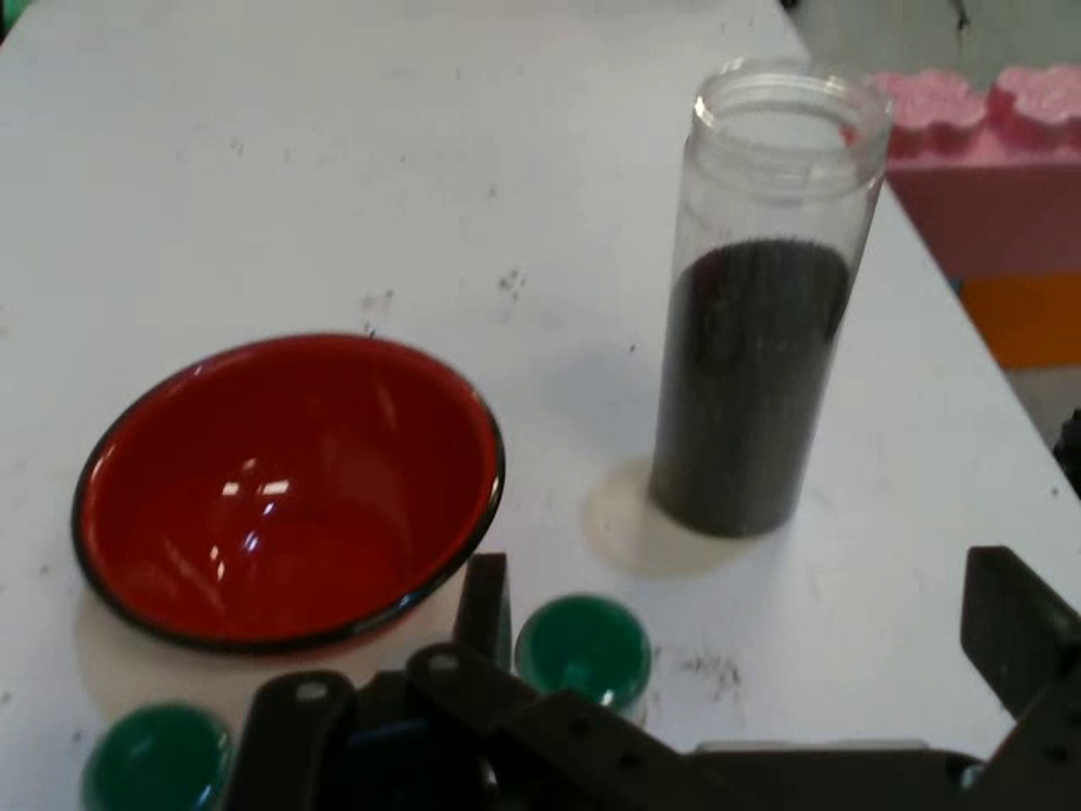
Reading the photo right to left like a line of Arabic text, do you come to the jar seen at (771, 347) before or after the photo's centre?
Before.

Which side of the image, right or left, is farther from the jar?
Left.

